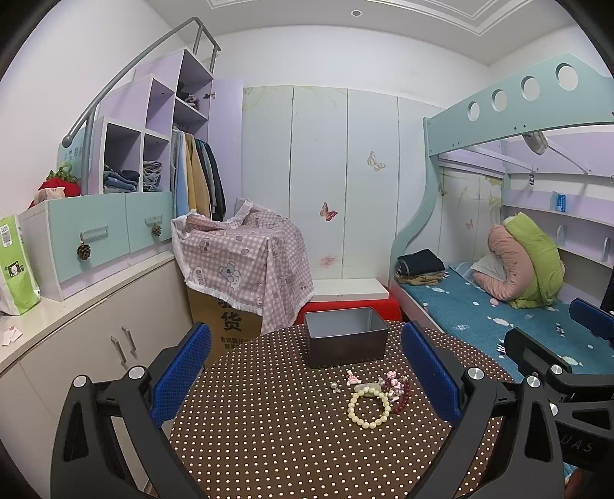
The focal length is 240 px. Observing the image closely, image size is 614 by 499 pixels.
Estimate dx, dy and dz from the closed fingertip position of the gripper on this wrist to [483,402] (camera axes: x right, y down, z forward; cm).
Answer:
(5.4, 0.9, -8.3)

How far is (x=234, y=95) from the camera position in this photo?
139.2cm

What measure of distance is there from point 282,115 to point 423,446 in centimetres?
185.9

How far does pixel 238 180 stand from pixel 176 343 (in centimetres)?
113.5

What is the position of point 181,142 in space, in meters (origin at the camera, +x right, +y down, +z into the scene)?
(-0.674, -0.610, 1.032)

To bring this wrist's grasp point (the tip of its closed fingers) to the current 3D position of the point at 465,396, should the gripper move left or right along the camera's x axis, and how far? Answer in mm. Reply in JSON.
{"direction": "right", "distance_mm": 52}

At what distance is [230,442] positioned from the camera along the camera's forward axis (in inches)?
8.85

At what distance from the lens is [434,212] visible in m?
1.672

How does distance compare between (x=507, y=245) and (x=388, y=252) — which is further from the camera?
(x=388, y=252)

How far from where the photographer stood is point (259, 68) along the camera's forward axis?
1.399 meters

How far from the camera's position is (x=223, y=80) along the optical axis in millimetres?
1336

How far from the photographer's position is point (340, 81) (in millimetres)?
1445

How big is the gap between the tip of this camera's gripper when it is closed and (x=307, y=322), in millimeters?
348

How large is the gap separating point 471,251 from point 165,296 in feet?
7.297

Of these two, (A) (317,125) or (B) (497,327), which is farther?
(A) (317,125)

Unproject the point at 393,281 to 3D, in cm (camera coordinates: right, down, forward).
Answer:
(65.3, 18.3, 173.2)

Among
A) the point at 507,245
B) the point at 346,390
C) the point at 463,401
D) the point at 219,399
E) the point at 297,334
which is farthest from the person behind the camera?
the point at 507,245

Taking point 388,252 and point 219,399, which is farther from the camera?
point 388,252

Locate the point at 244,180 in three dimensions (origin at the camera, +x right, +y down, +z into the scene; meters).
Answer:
(-0.459, -0.552, 1.617)

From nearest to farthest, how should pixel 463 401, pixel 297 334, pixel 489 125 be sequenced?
pixel 463 401
pixel 297 334
pixel 489 125

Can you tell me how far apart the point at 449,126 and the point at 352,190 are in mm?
855

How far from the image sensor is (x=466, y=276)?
1548mm

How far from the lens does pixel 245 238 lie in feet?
3.178

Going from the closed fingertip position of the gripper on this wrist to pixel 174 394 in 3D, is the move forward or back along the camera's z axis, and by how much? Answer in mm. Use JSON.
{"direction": "back", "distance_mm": 63}

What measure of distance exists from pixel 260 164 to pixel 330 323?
1.433 metres

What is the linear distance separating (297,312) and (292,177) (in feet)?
3.046

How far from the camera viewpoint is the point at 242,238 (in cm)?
96.8
